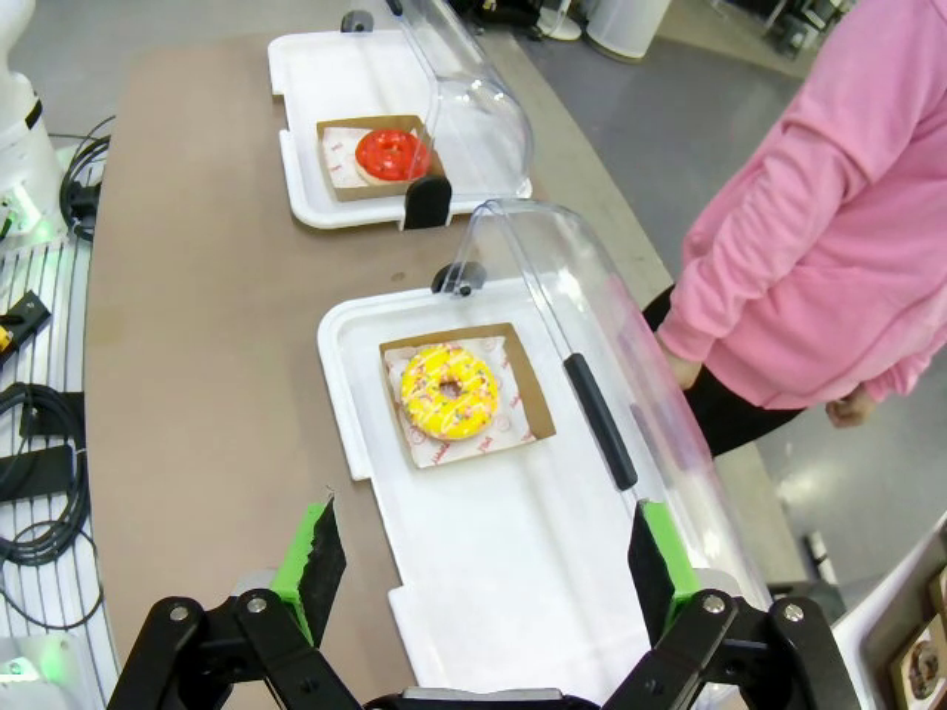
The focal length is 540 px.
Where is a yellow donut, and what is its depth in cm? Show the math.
Location: (449, 388)
Endpoints: (401, 391), (496, 391)
Apparent size = 496 - 401 = 95 px
Actual size ≈ 9.0 cm
Depth = focal length · actual size / apparent size = 540 · 9.0 / 95 = 51.2 cm
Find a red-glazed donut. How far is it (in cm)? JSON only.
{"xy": [386, 151], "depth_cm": 63.0}
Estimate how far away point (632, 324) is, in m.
0.40
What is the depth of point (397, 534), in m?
0.44
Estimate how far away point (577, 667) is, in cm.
43.0
